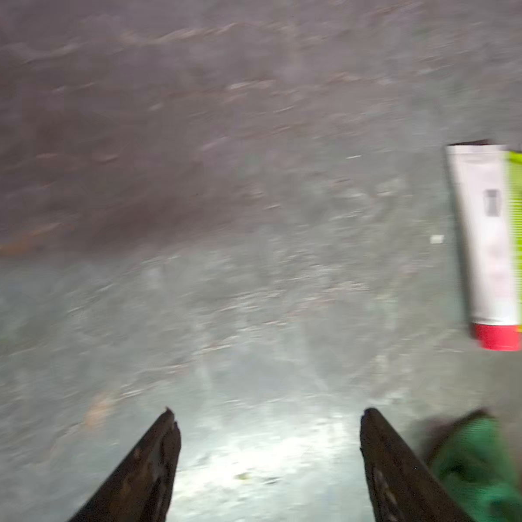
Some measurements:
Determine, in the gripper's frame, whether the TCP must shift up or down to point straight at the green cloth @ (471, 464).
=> down
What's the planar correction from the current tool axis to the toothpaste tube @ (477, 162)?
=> right: 7 inches and up: 2 inches
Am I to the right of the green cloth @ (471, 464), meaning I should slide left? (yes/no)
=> no
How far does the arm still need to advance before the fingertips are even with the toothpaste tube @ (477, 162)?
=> 8 inches
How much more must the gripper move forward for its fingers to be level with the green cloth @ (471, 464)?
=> 3 inches
